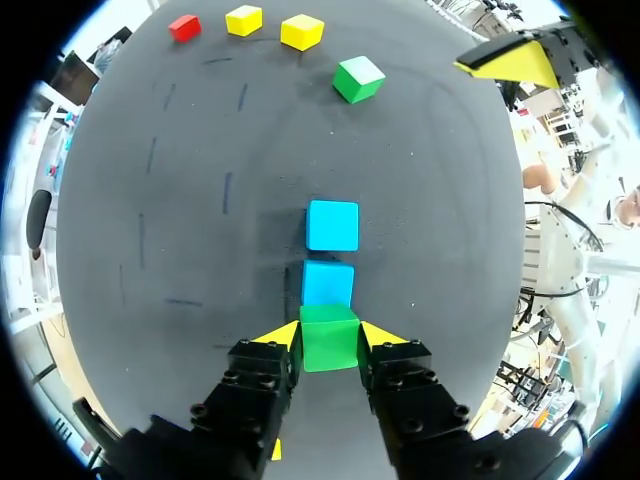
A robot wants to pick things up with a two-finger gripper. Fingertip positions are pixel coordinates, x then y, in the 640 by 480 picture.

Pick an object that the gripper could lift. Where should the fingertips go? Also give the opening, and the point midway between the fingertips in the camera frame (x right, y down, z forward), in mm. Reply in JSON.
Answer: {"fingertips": [[289, 227], [362, 228]], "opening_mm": 53, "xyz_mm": [-2, -12, 149]}

